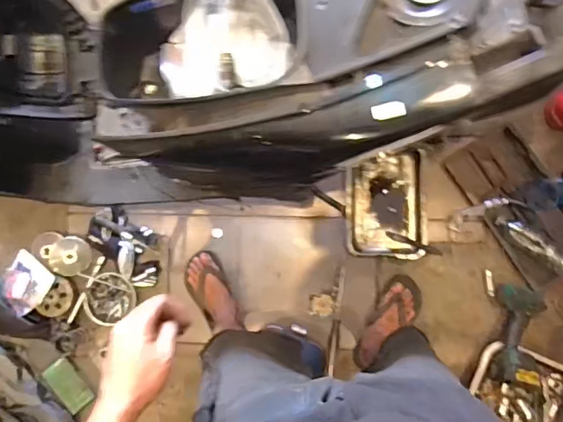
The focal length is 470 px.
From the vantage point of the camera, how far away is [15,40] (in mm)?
709

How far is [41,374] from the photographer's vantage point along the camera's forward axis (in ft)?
4.654

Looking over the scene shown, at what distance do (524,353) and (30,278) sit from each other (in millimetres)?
1426

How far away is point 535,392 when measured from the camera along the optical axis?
1.308 meters

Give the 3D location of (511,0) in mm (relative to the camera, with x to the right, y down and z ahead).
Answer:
(305, -279, 627)

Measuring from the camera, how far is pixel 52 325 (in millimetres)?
1427

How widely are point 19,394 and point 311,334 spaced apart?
89.4 centimetres

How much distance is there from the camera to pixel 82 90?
82.9 centimetres

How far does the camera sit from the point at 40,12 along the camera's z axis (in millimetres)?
741

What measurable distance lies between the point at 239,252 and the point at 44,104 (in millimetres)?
777

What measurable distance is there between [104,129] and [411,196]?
856 millimetres

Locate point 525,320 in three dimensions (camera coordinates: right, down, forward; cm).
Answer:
(69.8, 31.3, 135.4)

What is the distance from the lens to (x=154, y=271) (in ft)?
4.715

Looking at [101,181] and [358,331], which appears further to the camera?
[358,331]

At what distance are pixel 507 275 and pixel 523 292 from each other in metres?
0.064

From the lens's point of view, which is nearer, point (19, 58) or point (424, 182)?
point (19, 58)

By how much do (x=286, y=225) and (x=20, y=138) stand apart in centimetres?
72.7

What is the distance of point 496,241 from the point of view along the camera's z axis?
1351 mm

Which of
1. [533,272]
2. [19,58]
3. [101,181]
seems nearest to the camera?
[19,58]

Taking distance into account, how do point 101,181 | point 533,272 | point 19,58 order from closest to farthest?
1. point 19,58
2. point 101,181
3. point 533,272

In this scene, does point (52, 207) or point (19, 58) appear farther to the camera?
point (52, 207)

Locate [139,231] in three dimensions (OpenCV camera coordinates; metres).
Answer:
(-0.433, 0.062, 1.443)

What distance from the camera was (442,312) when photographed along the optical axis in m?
1.330
